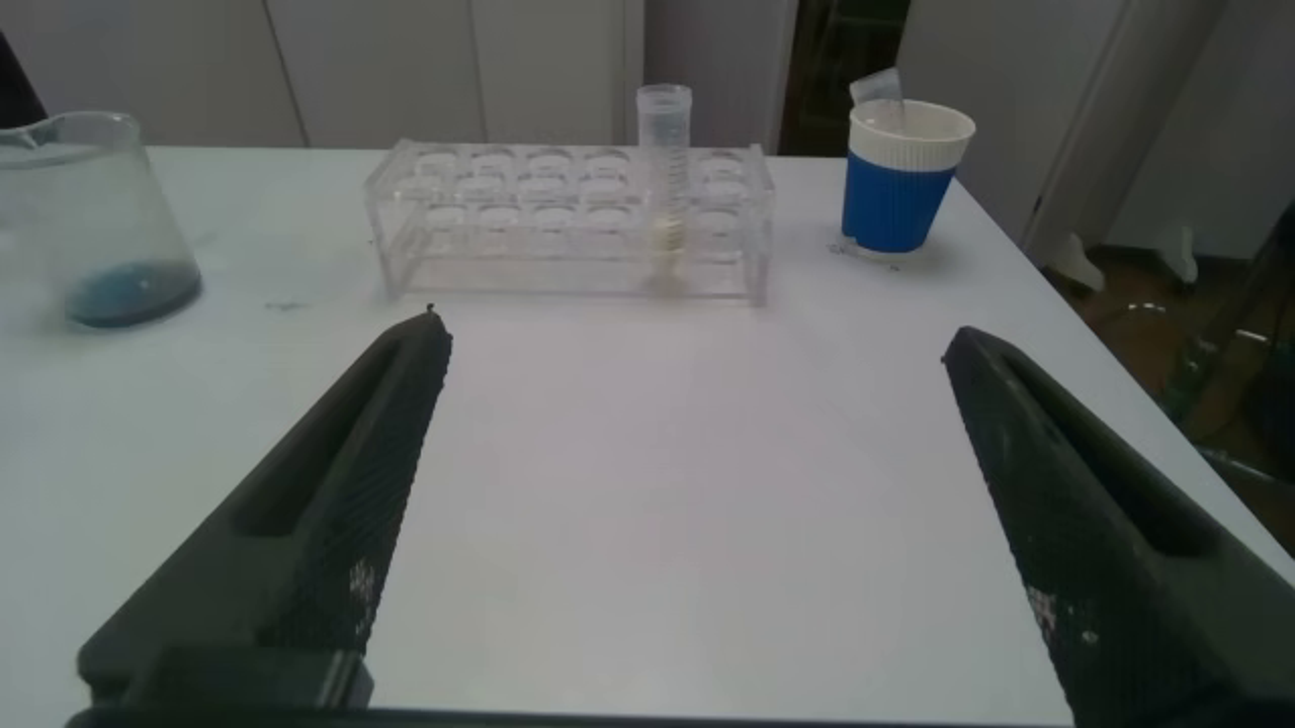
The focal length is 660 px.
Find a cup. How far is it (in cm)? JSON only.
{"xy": [911, 134], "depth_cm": 43.5}
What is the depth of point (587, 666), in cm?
23.7
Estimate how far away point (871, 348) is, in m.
0.382
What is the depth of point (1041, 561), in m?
0.092
